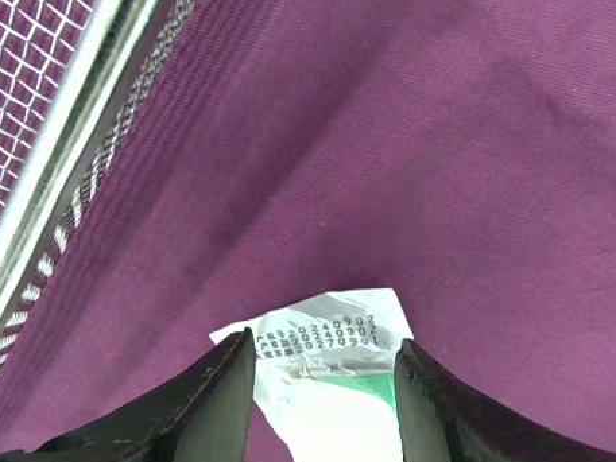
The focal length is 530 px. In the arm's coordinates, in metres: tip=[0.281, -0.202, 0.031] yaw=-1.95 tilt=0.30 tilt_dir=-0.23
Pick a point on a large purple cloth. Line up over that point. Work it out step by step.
Large purple cloth: pixel (516, 142)
Spot straight below the gripper: (324, 323)
Error right in the image ≈ 0.046 m
Error up in the image ≈ 0.057 m
Image right, in the arm's axes = (cos(yaw), sin(yaw)) = (cos(-1.95), sin(-1.95)) = (-0.370, -0.929)
Image up, in the arm's axes = (-sin(yaw), cos(yaw)) = (0.929, -0.370)
Move = error right * image right + error up * image up = 0.046 * (-0.370, -0.929) + 0.057 * (0.929, -0.370) = (0.036, -0.064) m
New position = tip + move = (0.281, -0.202) + (0.036, -0.064) = (0.317, -0.266) m
Length of the move = sqrt(0.036^2 + (-0.064)^2) = 0.073 m
Already lined up (within 0.02 m)? 0.073 >= 0.02, so no
